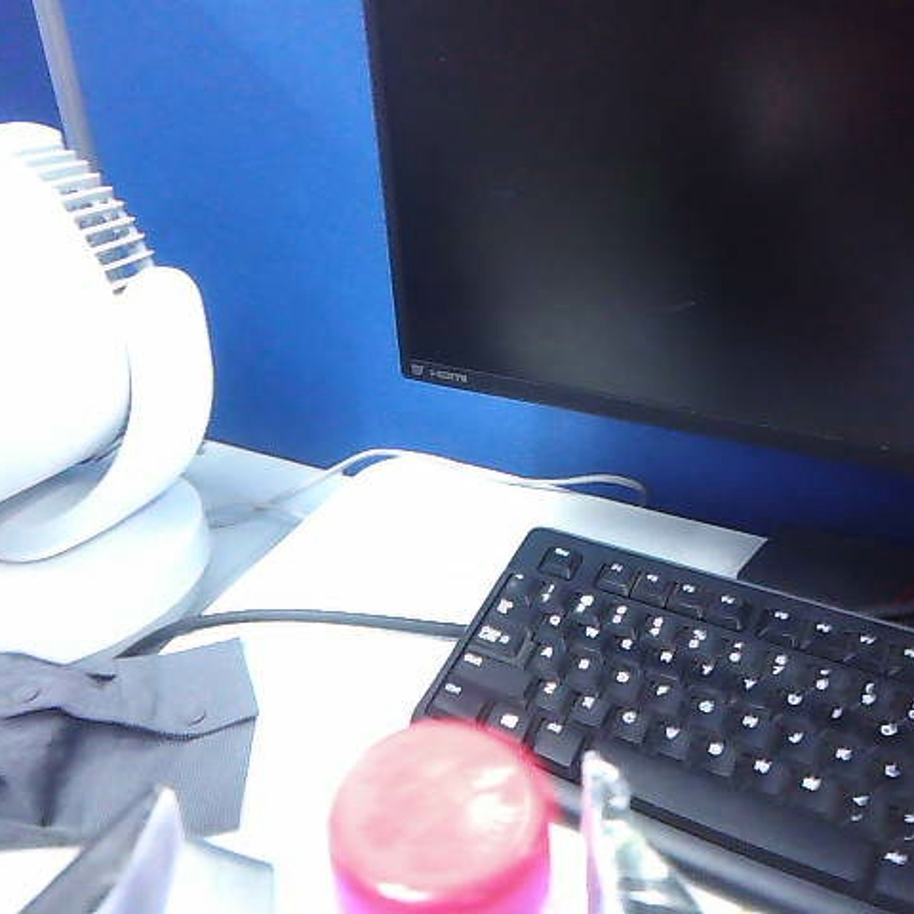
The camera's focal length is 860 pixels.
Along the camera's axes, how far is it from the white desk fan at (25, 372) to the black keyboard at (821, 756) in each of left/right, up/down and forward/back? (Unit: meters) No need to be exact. right by 0.37 metres, down by 0.17 metres and back by 0.07 metres
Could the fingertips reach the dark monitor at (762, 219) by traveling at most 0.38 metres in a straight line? yep
